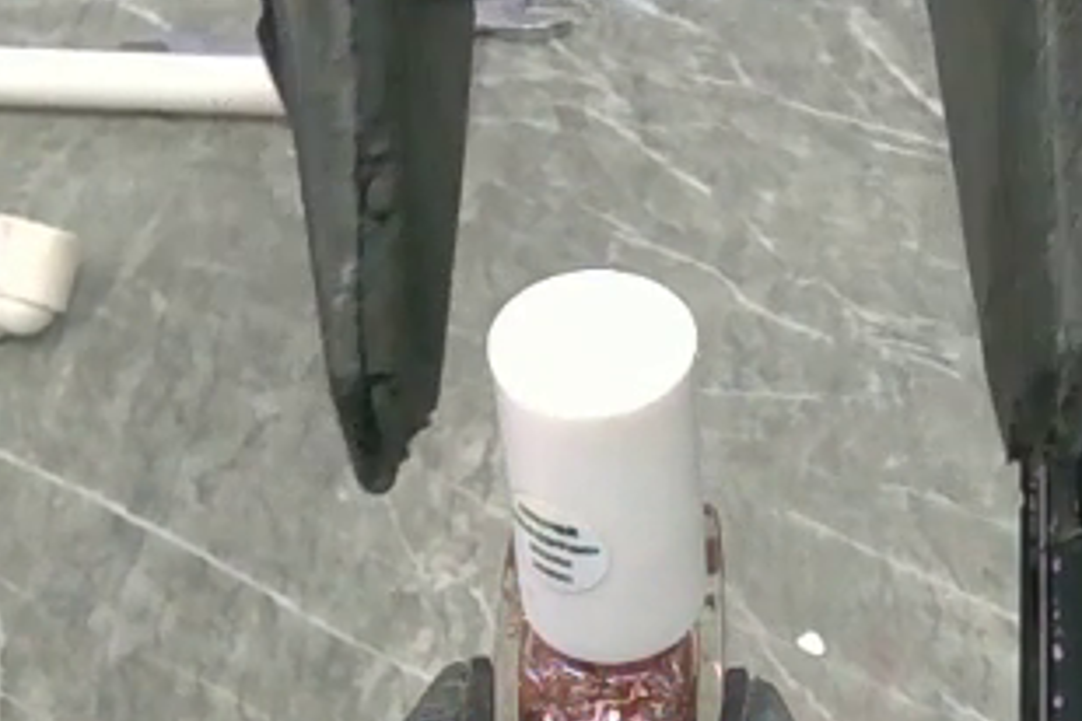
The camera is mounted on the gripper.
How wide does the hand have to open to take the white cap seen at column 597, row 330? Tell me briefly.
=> Around 14 mm across.
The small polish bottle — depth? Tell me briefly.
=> 117 mm, roughly.
